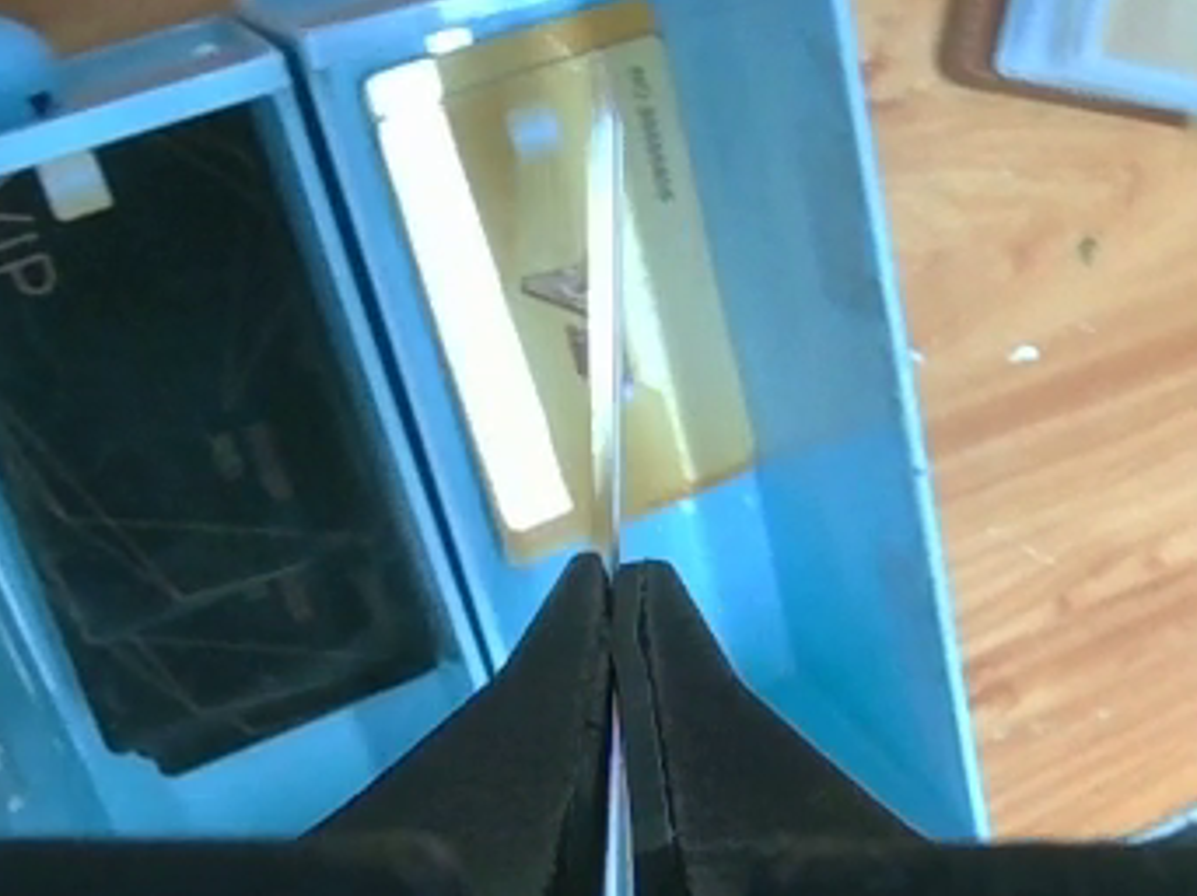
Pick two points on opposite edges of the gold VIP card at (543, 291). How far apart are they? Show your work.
True span: about 5.4 cm
Edge pixels: (434, 323), (707, 245)
Span in the image = sqrt((707 - 434)^2 + (323 - 245)^2) = 284 px
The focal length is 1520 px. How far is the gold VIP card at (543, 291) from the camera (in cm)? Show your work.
Depth = focal length * true span / span in the image = 1520 * 5.4 / 284 = 28.9 cm
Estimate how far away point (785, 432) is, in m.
0.282
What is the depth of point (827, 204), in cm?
23.2
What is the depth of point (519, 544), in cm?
29.0
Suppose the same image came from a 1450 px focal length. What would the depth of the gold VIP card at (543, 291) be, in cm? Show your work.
Depth = focal length * true span / span in the image = 1450 * 5.4 / 284 = 27.6 cm
